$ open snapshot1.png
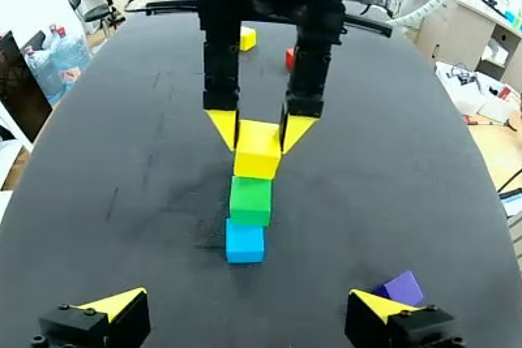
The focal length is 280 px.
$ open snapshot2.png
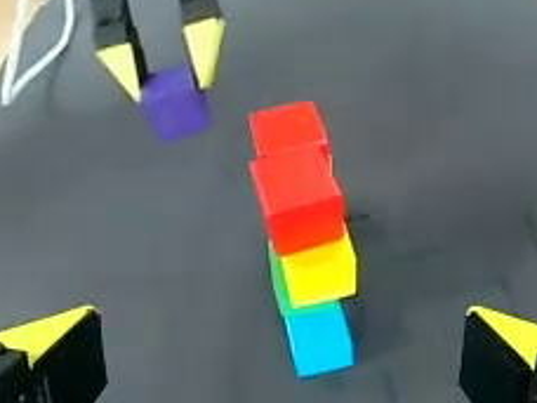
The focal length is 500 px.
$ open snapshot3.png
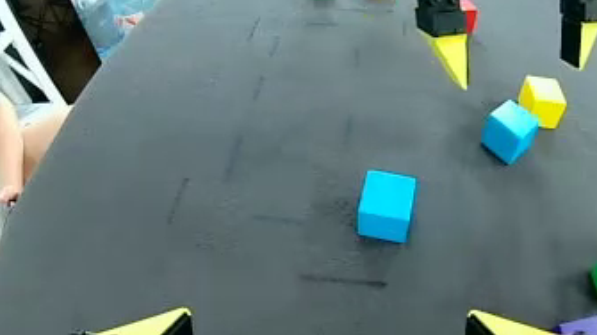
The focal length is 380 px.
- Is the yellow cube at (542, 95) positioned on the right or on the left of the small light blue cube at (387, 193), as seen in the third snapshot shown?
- right
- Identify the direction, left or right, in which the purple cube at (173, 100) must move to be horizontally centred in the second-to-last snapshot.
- right
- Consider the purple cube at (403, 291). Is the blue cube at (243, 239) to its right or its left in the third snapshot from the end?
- left
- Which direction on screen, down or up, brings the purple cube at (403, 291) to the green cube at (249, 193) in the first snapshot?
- up
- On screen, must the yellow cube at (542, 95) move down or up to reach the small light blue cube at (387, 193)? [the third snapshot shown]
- down
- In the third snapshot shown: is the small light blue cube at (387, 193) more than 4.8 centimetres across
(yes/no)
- no
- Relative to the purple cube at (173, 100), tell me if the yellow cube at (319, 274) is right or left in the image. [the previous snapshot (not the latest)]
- right
